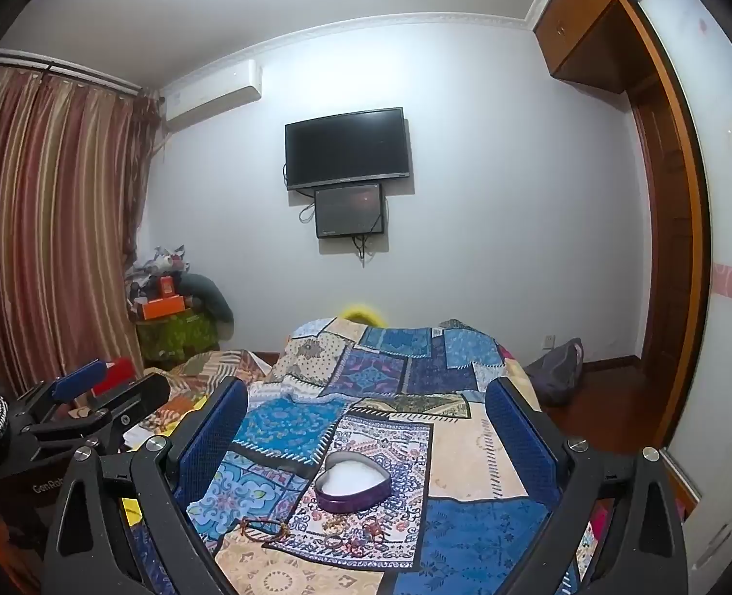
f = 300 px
[request] In this photo, does point x=561, y=115 lie less than 3.2 feet from the point the shot was taken from? Reply YES or NO.
[reply] NO
[request] Tell me the distance between point x=188, y=211 and point x=258, y=68. I need it in feet. Tell me briefly.
[reply] About 3.9 feet, straight-line.
[request] From the camera, how far is point x=489, y=129 in feet? Tell me briefly.
[reply] 4.8 feet from the camera.
[request] What distance separates point x=171, y=476 from point x=478, y=240 in feet? Tell me briefly.
[reply] Somewhere around 5.7 feet.
